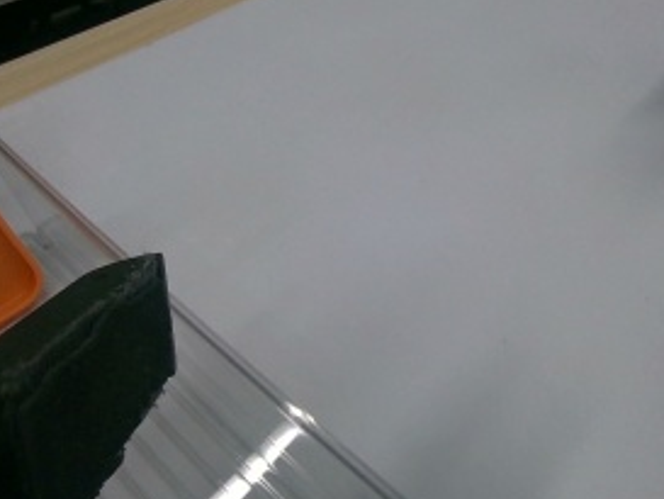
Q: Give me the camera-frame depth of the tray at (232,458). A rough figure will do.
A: 0.19 m.
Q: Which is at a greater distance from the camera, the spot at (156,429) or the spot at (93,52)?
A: The spot at (93,52).
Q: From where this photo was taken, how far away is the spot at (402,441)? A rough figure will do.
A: 0.19 m.
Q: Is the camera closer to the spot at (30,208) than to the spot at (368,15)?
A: Yes.
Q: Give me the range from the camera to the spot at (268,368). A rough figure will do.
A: 0.22 m.
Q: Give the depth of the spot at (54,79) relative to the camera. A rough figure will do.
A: 0.40 m.
